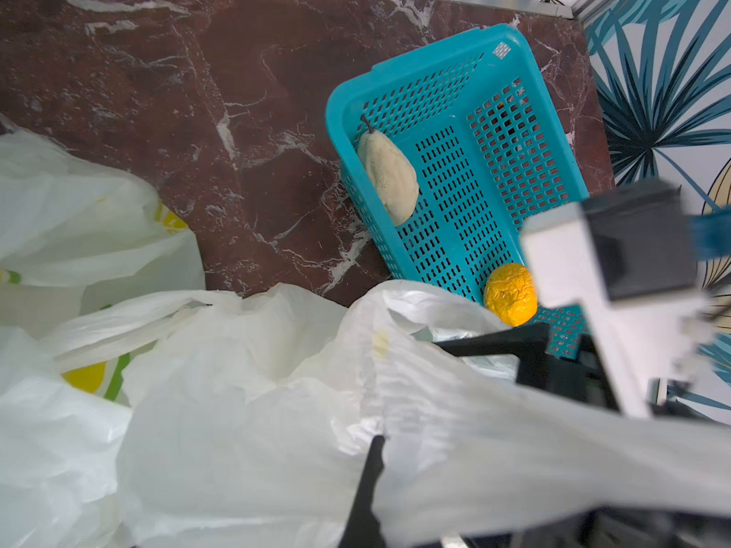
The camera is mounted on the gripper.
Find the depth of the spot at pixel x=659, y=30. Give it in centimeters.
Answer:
approx. 48.0 centimeters
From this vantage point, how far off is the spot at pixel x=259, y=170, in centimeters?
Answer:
approx. 32.2 centimeters
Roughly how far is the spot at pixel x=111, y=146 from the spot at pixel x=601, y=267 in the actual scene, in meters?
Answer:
approx. 0.362 meters
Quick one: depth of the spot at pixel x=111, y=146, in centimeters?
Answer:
approx. 28.0 centimeters
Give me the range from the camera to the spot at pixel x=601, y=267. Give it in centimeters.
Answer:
approx. 9.4 centimeters
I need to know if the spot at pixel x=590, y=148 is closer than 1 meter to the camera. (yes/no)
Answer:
yes
